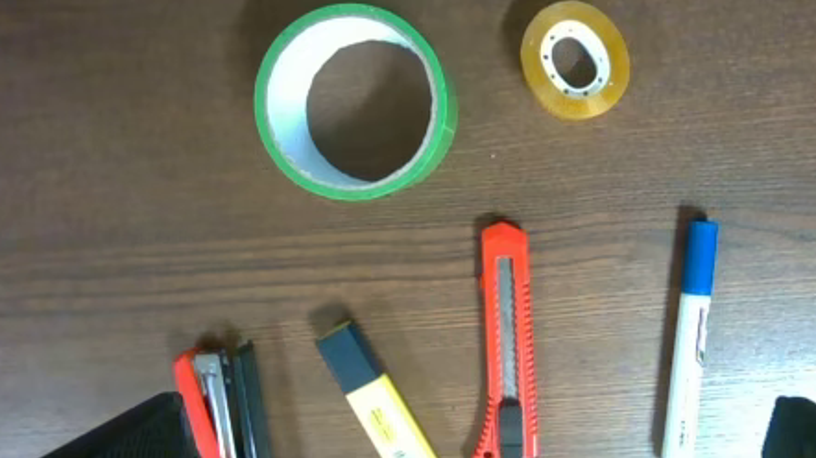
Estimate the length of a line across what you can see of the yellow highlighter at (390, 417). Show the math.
True span ≈ 2.5 cm
Edges: (365, 432), (405, 409)
Span in pixels = √((405 - 365)² + (432 - 409)²) = 46 px
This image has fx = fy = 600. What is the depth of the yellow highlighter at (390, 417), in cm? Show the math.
Distance from the camera = focal length · true span / span in pixels = 600 · 2.5 / 46 = 32.6 cm
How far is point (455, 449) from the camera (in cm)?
33.7
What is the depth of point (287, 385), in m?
0.339
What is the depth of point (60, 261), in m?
0.341
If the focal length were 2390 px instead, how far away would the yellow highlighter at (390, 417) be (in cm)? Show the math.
Distance from the camera = focal length · true span / span in pixels = 2390 · 2.5 / 46 = 129.9 cm
